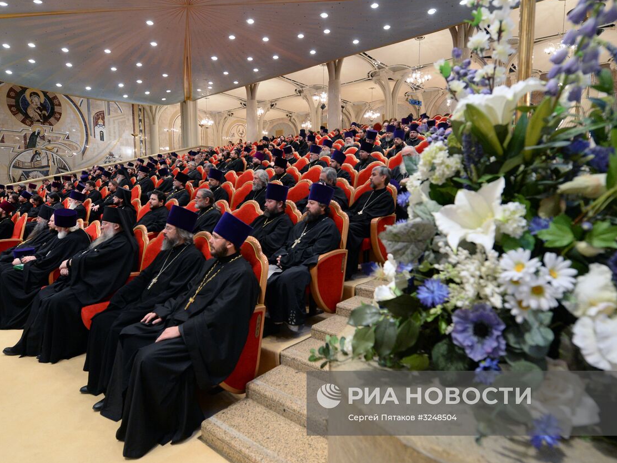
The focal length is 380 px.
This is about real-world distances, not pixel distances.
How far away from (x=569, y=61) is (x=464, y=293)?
1.98 feet

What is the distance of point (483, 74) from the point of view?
1139 millimetres

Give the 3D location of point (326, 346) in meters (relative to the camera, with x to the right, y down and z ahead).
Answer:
(0.05, 0.33, 1.09)

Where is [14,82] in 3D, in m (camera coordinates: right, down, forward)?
(-12.88, -6.52, 16.67)

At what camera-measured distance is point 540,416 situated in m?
0.86

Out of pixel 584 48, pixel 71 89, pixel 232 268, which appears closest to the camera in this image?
pixel 584 48

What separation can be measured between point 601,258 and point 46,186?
18.2m

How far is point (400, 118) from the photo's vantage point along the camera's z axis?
26157 mm

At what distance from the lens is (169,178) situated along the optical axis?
34.9ft

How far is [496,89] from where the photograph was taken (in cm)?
106

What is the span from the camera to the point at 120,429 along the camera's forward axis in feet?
8.64

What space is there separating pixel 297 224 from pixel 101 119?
2259cm

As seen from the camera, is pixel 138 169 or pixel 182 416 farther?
pixel 138 169

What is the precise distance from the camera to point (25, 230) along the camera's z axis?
740cm

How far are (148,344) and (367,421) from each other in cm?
235

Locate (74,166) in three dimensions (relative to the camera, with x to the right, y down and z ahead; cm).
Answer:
(-1331, -368, 2156)

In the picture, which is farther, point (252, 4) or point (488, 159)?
point (252, 4)

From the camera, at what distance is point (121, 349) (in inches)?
114

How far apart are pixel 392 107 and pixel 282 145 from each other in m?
11.1

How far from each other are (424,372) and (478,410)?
16 cm

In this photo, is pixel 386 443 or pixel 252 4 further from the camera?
pixel 252 4

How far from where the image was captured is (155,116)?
84.1 feet

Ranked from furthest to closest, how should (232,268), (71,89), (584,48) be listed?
(71,89)
(232,268)
(584,48)
